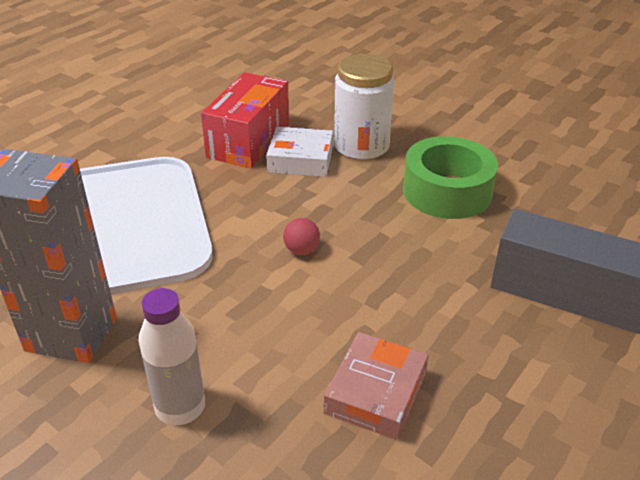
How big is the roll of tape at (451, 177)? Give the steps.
Physical size ≈ 10.9 cm
Endpoints: (405, 172), (494, 182)
Apparent size = √((494 - 405)² + (182 - 172)²) = 90 px
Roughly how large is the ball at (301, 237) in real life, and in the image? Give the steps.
Physical size ≈ 4.1 cm
Endpoints: (301, 218), (301, 254)
Apparent size = 254 - 218 = 36 px
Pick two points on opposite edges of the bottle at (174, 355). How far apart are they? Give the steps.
Physical size ≈ 4.6 cm
Endpoints: (143, 361), (197, 352)
Apparent size = √((197 - 143)² + (361 - 352)²) = 55 px
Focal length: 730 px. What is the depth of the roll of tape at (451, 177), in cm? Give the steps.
Distance from the camera = focal length × physical size / apparent size = 730 × 10.9 / 90 = 88.4 cm
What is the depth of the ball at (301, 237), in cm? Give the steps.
Distance from the camera = focal length × physical size / apparent size = 730 × 4.1 / 36 = 83.1 cm
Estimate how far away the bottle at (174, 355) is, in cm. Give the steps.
Distance from the camera = focal length × physical size / apparent size = 730 × 4.6 / 55 = 61.1 cm
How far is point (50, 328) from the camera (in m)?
0.698
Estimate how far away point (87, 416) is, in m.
0.673
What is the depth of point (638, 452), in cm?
64.6
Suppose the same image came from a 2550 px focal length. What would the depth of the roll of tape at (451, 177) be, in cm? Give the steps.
Distance from the camera = focal length × physical size / apparent size = 2550 × 10.9 / 90 = 308.8 cm
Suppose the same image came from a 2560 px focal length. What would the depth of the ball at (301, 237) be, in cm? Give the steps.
Distance from the camera = focal length × physical size / apparent size = 2560 × 4.1 / 36 = 291.6 cm
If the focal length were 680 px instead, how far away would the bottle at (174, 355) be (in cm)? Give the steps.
Distance from the camera = focal length × physical size / apparent size = 680 × 4.6 / 55 = 56.9 cm
